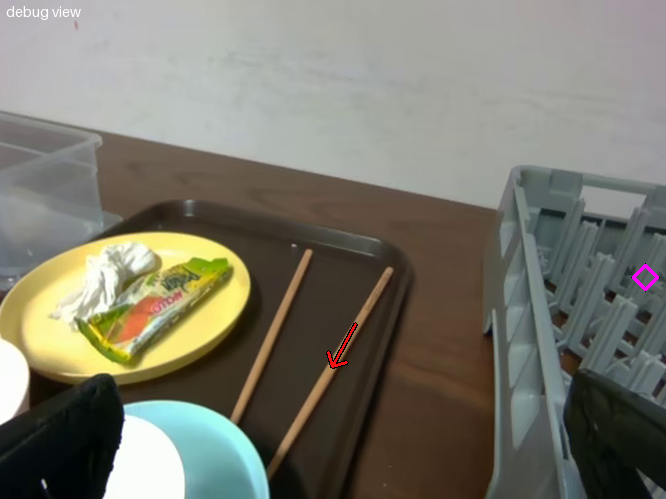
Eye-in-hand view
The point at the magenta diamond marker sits 40.3cm from the gripper's fingertips.
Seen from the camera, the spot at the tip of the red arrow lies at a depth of 32.3cm.
